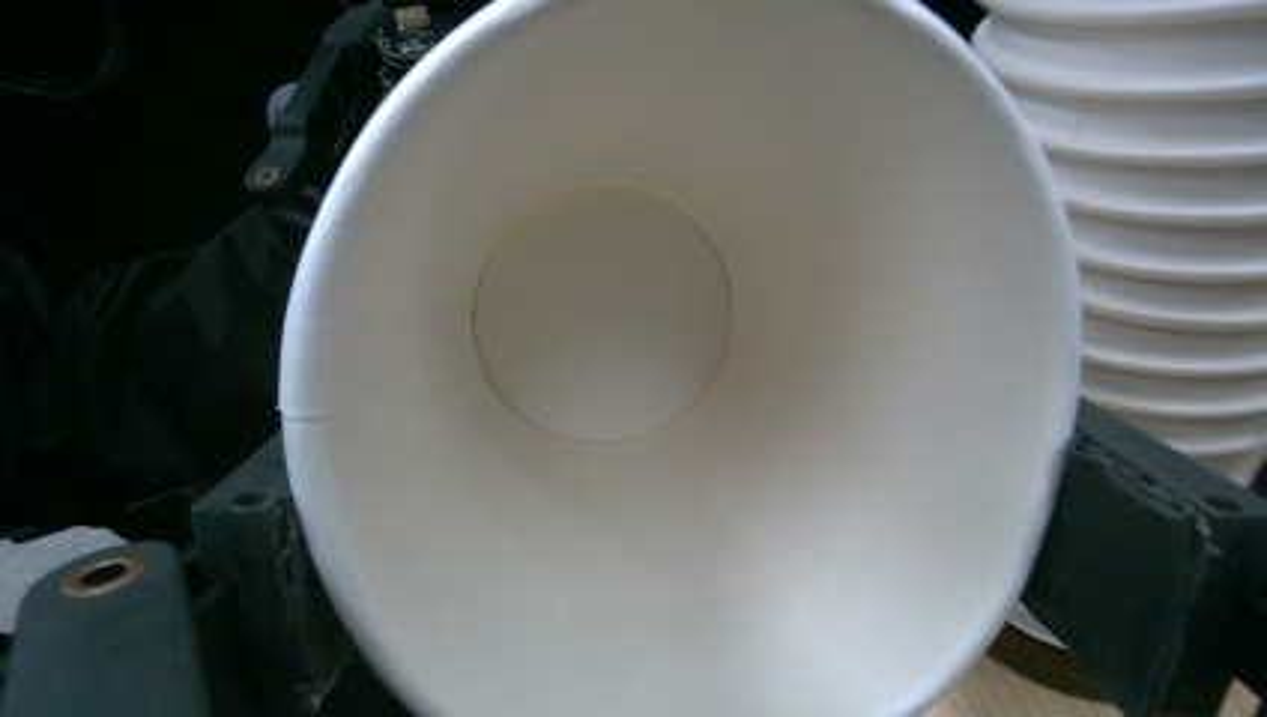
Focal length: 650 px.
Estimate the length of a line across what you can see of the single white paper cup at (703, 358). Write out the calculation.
Physical size ≈ 7.9 cm
Edges: (285, 358), (1077, 358)
Apparent size = 1077 − 285 = 792 px
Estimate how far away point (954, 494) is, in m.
0.079
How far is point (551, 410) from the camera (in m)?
0.124
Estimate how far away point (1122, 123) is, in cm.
11.6
